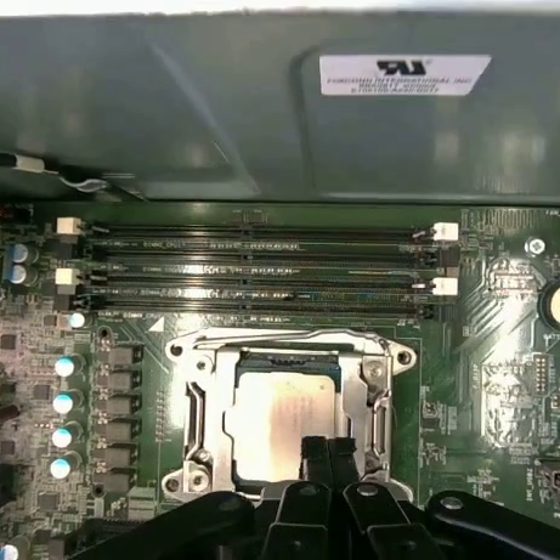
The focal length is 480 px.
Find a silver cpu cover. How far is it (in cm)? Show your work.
Position in the image: (266, 389)
Opposite edges: (188, 413), (391, 416)
Apparent size = sqrt((391 - 188)^2 + (416 - 413)^2) = 203 px
Real size: about 8.2 cm
Depth = focal length * real size / apparent size = 480 * 8.2 / 203 = 19.4 cm
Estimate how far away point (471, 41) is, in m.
0.078
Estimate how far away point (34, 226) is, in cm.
20.8
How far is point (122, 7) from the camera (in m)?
0.055
